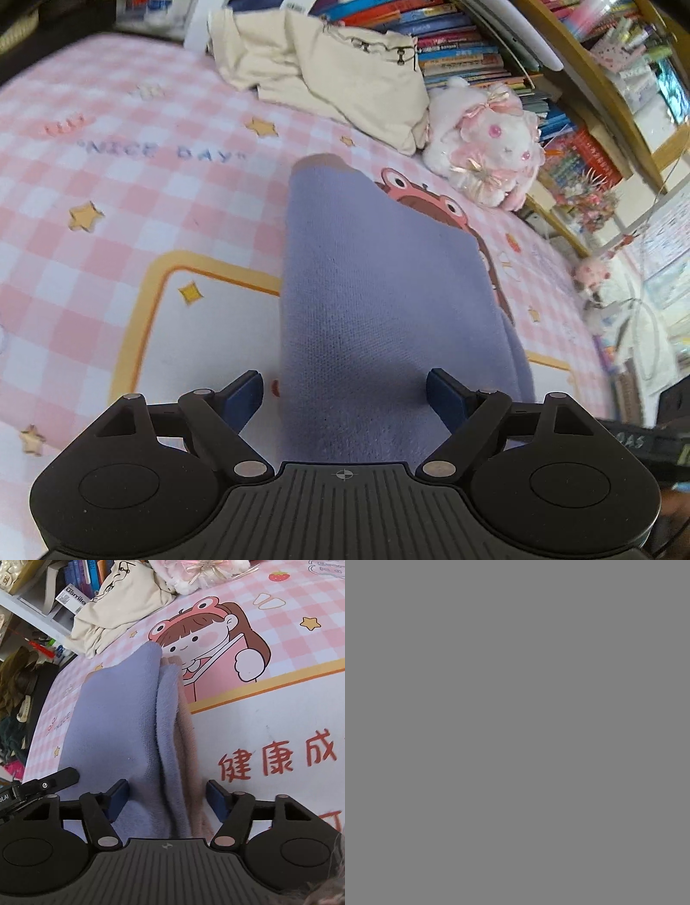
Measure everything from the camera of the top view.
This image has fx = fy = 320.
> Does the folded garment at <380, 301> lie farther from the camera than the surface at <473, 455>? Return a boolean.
True
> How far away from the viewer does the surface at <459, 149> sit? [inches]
About 15.6 in
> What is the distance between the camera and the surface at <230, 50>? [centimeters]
About 29.2 cm
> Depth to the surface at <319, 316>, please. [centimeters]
About 14.2 cm
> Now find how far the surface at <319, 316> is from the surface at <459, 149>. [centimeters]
About 37.3 cm
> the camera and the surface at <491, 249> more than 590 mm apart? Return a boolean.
False
